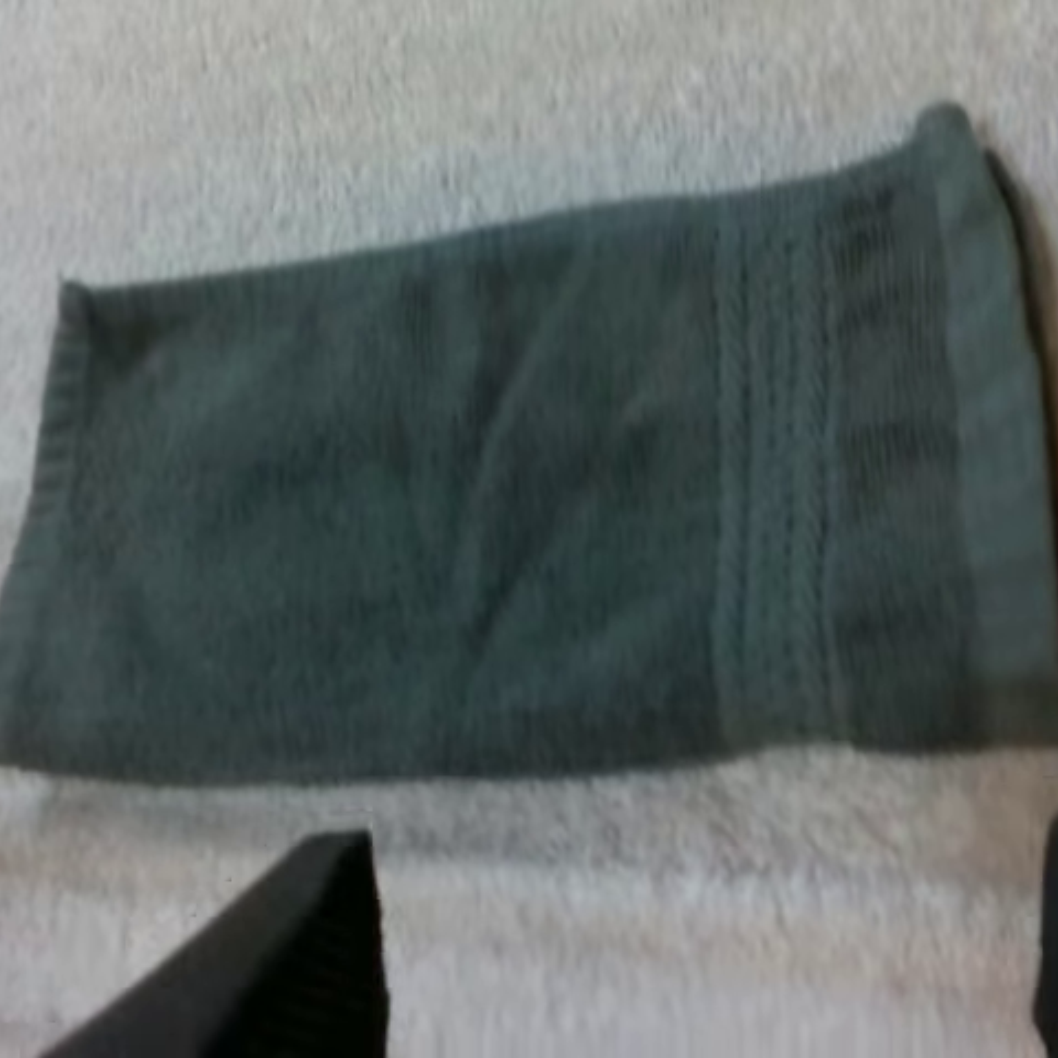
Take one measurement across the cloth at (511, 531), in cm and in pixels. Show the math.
True size ≈ 13.7 cm
Endpoints: (493, 230), (527, 773)
Size in pixels = √((527 − 493)² + (773 − 230)²) = 544 px
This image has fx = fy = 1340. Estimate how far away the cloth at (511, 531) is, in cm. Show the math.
Depth = focal length × true size ÷ size in pixels = 1340 × 13.7 ÷ 544 = 33.7 cm
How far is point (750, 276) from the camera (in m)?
0.312
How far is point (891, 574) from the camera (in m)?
0.282
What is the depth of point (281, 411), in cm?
35.9
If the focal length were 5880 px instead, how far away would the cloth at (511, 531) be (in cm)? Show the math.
Depth = focal length × true size ÷ size in pixels = 5880 × 13.7 ÷ 544 = 148.1 cm
